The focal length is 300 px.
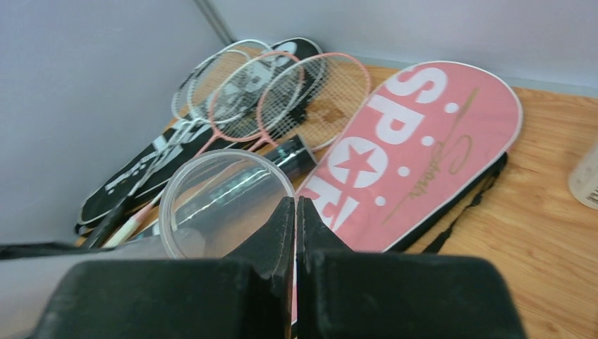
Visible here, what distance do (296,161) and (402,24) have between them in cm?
32.0

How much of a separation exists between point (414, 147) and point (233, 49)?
1.803 ft

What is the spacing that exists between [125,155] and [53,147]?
0.16 metres

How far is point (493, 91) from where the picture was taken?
478 millimetres

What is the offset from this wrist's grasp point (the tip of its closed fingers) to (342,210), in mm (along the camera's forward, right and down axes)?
(335, 80, 51)

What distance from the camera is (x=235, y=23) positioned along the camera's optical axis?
33.06 inches

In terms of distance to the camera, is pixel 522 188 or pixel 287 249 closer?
pixel 287 249

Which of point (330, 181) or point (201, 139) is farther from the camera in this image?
point (201, 139)

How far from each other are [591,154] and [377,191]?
257 millimetres

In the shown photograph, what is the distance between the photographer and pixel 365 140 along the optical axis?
53.7 centimetres

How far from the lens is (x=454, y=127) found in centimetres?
48.2

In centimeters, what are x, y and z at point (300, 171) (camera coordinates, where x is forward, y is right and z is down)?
(52.6, 0.7, 0.6)

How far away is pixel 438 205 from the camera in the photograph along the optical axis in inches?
17.04

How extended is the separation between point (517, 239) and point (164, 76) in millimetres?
832

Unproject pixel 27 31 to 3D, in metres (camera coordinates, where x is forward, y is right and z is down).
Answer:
(0.571, -0.512, -0.259)

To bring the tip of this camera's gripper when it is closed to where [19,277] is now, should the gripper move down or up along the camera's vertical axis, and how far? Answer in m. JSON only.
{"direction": "down", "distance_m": 0.070}

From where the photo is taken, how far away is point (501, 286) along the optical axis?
0.03m

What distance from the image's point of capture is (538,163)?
42.4 centimetres

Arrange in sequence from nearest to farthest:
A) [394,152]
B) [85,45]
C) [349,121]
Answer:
[394,152] → [349,121] → [85,45]

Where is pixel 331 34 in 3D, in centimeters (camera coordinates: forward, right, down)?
(67.6, 7.9, -29.7)

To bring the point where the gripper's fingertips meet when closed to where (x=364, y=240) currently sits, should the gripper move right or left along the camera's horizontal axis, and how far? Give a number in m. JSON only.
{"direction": "right", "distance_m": 0.109}

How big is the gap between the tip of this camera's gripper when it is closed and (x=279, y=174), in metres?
0.02

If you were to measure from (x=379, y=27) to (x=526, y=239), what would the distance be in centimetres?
43.8

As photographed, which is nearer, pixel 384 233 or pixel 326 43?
pixel 384 233

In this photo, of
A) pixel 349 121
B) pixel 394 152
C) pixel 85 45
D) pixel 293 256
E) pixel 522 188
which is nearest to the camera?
pixel 293 256

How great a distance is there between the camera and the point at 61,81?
0.64 meters

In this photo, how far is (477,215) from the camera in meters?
0.42
